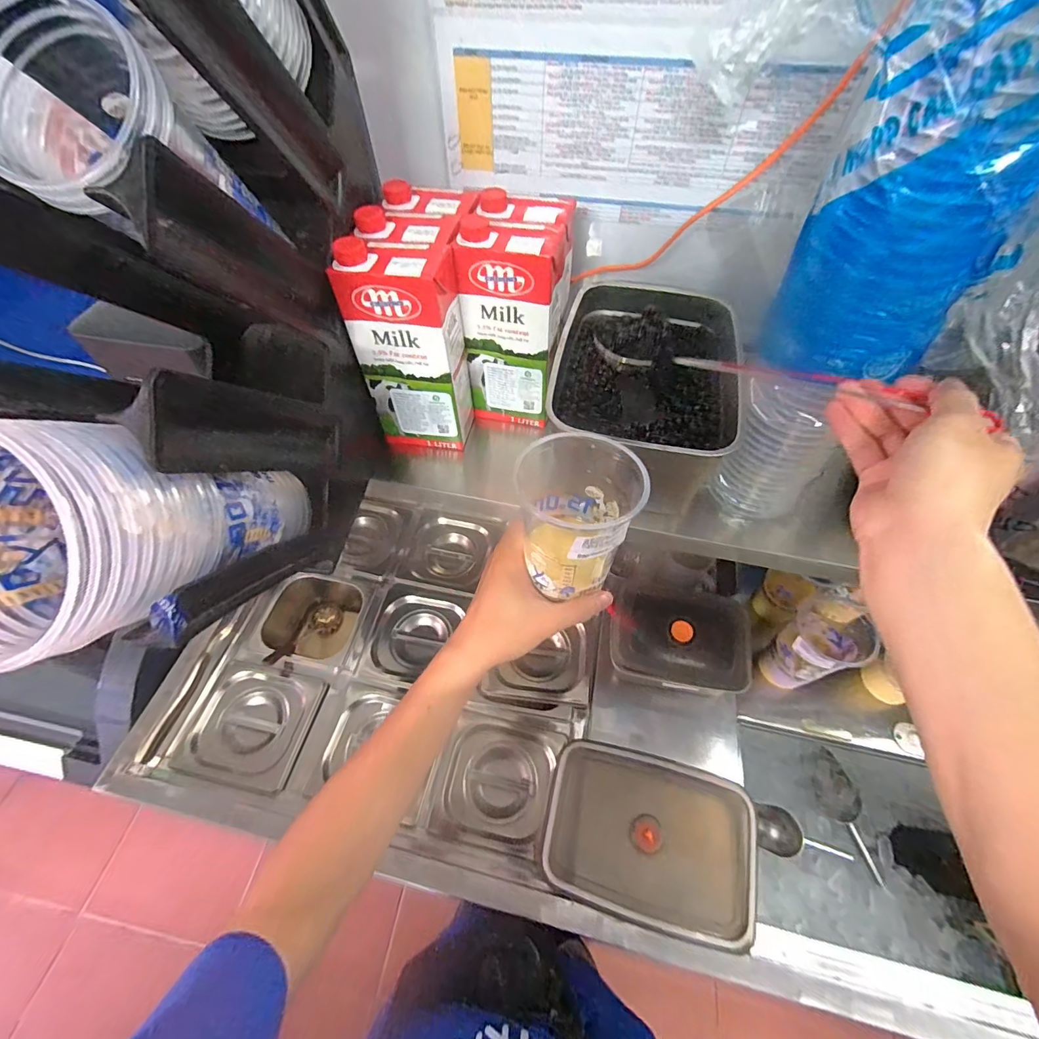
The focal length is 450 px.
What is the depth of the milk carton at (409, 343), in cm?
45.4
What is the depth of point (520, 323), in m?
0.439
